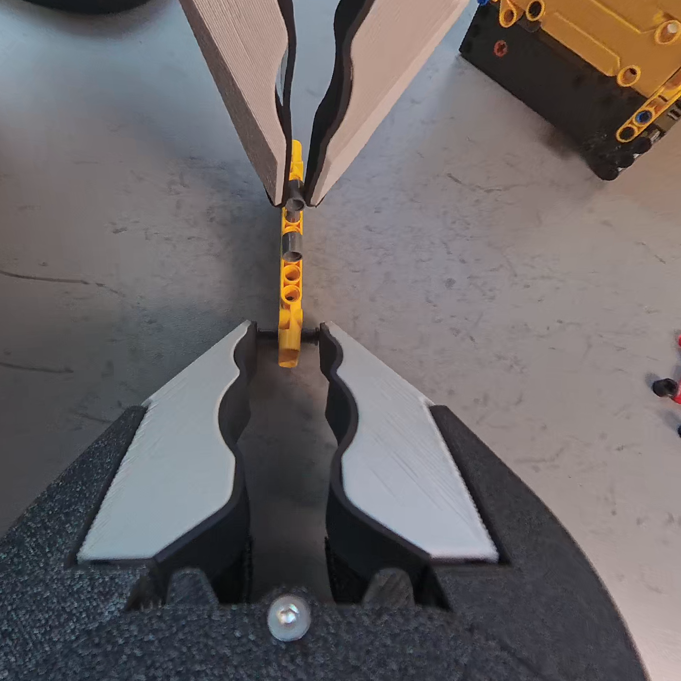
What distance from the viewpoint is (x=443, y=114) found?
212mm

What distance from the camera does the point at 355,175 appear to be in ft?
0.62

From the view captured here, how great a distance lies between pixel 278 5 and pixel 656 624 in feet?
0.71

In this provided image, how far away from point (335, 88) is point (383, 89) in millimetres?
13

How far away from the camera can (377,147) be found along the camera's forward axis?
0.651ft

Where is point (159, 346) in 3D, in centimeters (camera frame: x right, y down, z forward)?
(-7.2, 0.3, 14.6)

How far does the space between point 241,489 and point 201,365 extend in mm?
45

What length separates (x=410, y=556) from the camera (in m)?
0.06

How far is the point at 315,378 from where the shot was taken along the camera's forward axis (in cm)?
15.3

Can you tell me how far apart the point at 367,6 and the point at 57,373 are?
14.7 cm

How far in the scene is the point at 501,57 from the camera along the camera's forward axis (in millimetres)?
216

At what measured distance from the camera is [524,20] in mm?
200

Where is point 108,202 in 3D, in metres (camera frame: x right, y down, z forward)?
(-0.102, -0.059, 0.163)

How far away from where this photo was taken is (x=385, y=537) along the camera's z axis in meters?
0.07

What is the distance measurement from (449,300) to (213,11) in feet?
0.42

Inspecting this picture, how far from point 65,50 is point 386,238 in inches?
7.25

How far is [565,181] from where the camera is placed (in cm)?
21.0

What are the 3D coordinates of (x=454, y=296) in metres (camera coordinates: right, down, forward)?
(0.047, -0.018, 0.177)
